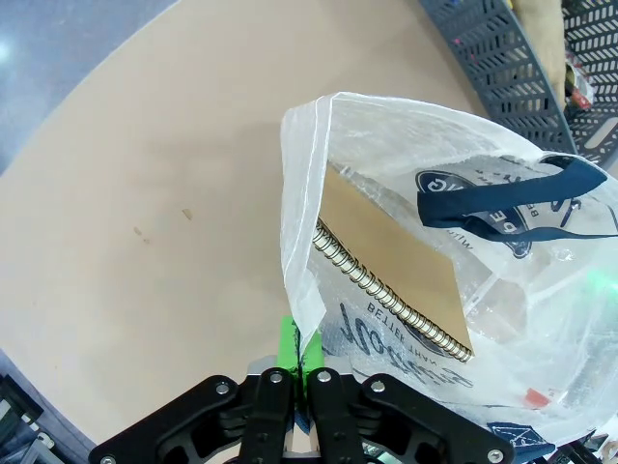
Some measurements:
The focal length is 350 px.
Prompt: Tell me the distance from the camera to pixel (105, 435).
A) 32.9 inches B) 7.4 inches C) 15.6 inches D) 3.5 inches
Response: C

Prompt: Compute the depth of pixel (506, 21) in camera coordinates.
A) 34.6 inches B) 8.3 inches C) 17.0 inches
Response: B

Prompt: If you measured straight from pixel (199, 81) to pixel (105, 435) with a ruler, what would you get?
A) 9.0 inches B) 90.5 inches C) 41.9 inches D) 19.4 inches
Response: D

Prompt: Which of pixel (199, 81) and pixel (335, 424) is at the greater distance from the camera?
A) pixel (335, 424) B) pixel (199, 81)
Response: B

Prompt: Compute the norm of the vector from pixel (424, 27) to pixel (506, 21).
A) 3.0 inches B) 4.9 inches
Response: B

Prompt: I'd like to know how much farther pixel (135, 173) is than pixel (276, 371) from where the camera is.
A) 8.6 inches B) 17.9 inches
Response: A

